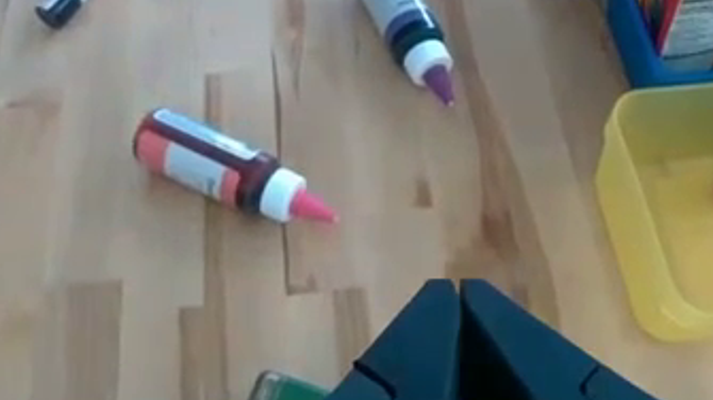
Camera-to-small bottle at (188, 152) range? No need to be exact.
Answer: 37 centimetres.
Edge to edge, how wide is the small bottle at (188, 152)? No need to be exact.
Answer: 3 centimetres.
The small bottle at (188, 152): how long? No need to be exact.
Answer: 12 centimetres.
